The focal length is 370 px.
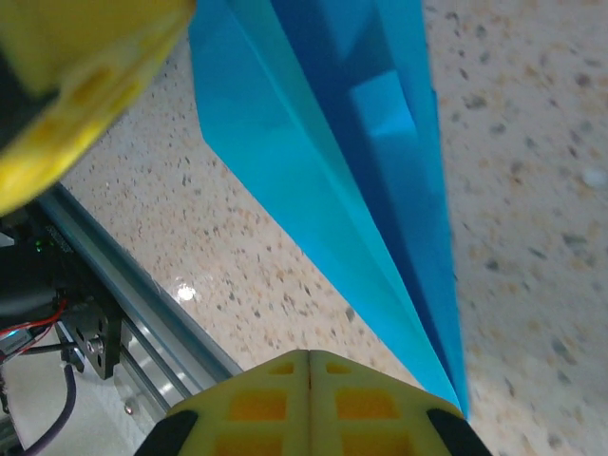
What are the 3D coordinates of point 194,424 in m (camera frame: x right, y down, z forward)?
(-0.018, 0.031, 0.060)

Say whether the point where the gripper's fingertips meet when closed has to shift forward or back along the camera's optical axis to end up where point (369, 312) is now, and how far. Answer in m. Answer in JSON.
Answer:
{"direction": "forward", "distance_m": 0.027}

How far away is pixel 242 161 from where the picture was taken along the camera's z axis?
5.70 inches

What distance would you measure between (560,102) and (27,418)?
30.70 inches

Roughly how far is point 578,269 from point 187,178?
15.0cm

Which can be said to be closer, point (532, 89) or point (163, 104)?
point (532, 89)

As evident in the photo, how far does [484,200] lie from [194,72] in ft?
0.409

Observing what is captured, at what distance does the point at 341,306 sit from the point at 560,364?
0.063m

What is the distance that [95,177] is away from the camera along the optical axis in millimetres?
241

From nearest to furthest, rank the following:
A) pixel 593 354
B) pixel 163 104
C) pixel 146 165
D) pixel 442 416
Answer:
1. pixel 442 416
2. pixel 593 354
3. pixel 163 104
4. pixel 146 165

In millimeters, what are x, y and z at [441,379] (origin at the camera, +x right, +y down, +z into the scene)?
(39, 43, 107)

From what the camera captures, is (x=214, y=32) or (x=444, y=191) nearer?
(x=444, y=191)

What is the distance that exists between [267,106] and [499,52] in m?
0.075

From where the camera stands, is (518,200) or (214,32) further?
(214,32)

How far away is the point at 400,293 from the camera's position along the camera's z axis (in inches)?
4.35

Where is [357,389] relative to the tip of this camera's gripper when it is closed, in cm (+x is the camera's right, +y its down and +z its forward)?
(0.9, -0.4, -2.2)

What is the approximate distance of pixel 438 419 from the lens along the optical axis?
6.0 cm

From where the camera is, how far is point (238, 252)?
157 millimetres

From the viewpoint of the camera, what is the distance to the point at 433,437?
5.6 cm

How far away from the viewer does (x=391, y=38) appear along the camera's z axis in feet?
0.320

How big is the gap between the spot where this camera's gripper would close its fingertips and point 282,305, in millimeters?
54

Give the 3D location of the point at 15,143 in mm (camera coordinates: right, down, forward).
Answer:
(-45, -14, 57)

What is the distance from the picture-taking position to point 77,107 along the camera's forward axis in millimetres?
66

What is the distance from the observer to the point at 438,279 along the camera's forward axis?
0.102 meters

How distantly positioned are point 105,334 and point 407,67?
255mm

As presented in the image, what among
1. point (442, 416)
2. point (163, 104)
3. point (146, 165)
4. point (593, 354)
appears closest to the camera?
point (442, 416)

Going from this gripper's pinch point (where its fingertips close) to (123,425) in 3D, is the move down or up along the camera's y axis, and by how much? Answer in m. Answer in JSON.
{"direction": "down", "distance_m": 0.117}
